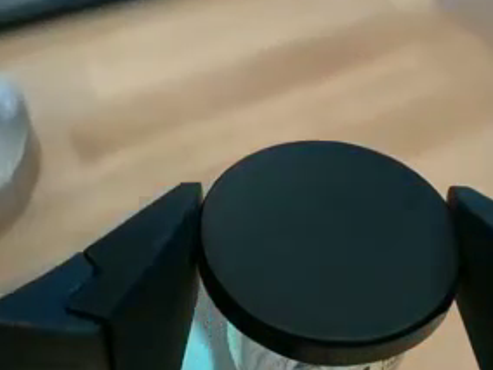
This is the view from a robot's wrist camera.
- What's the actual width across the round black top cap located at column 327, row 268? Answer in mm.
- 42 millimeters
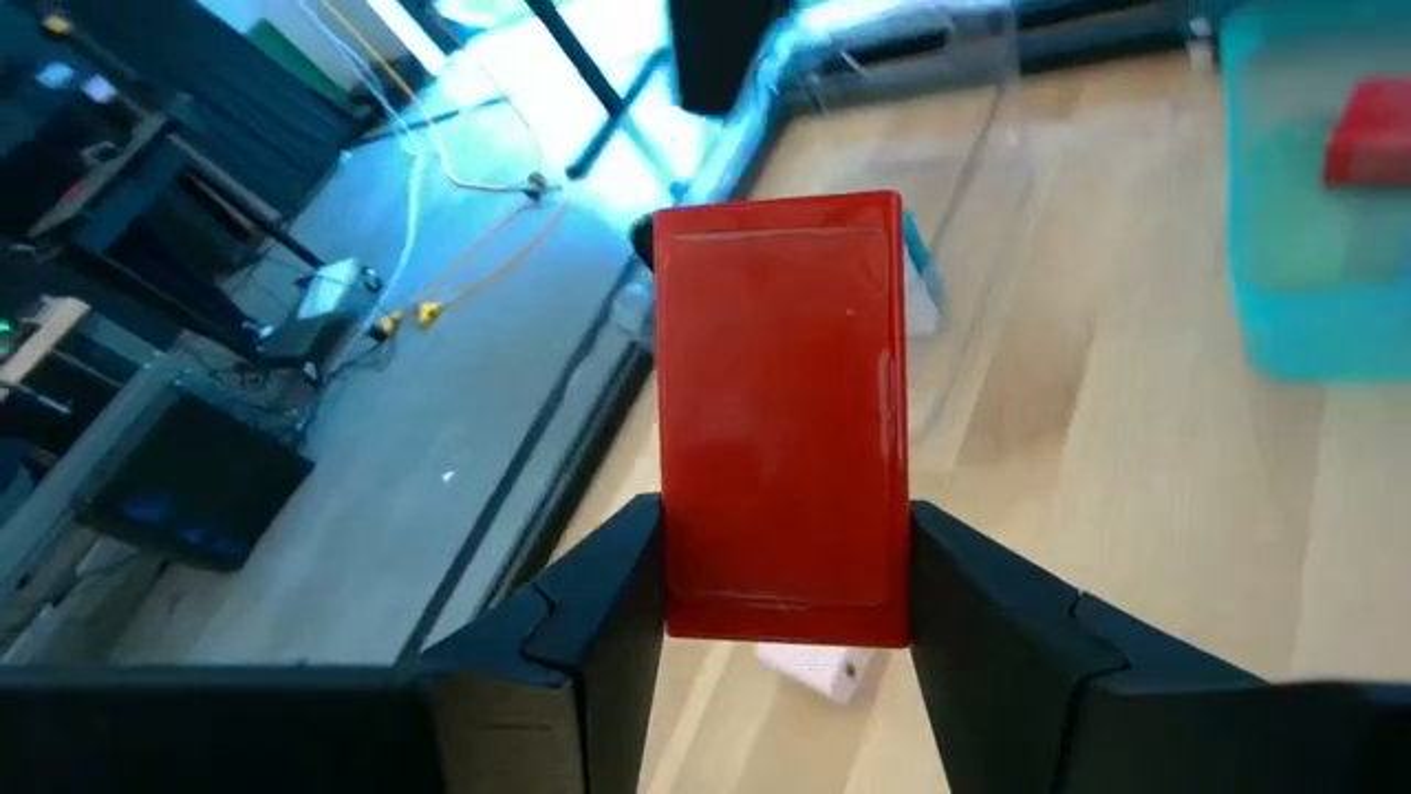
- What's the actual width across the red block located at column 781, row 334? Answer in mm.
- 33 millimeters
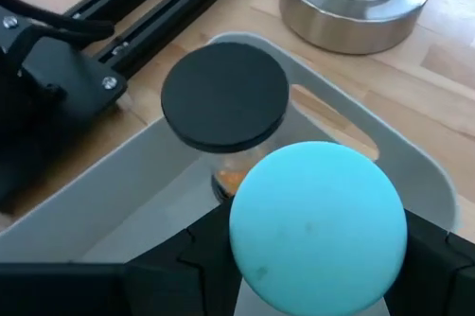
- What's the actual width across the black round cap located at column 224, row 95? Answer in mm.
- 46 millimeters
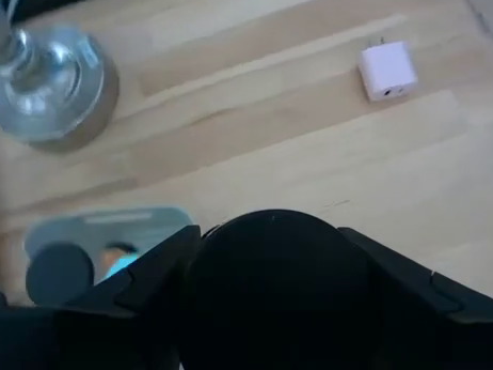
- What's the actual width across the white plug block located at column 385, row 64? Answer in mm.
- 44 millimeters
